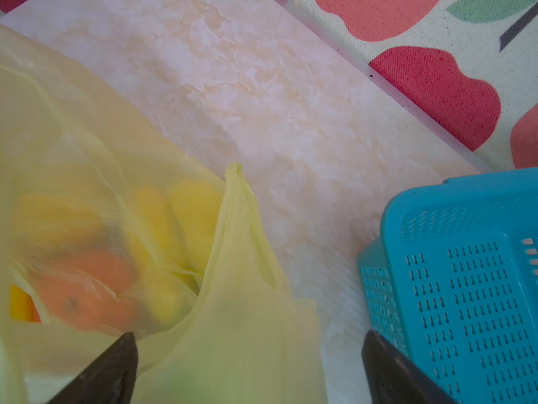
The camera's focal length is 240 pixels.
To place a caption next to the fruit near 458,100 outside the gap between the fruit near 458,100 and the gripper, should it sit to the right or left of the fruit near 458,100?
A) right
B) left
-> A
Suppose a check flags an error unless the fruit near 458,100 sits right of the gripper from the camera's view. Would the check pass?
A) yes
B) no
-> A
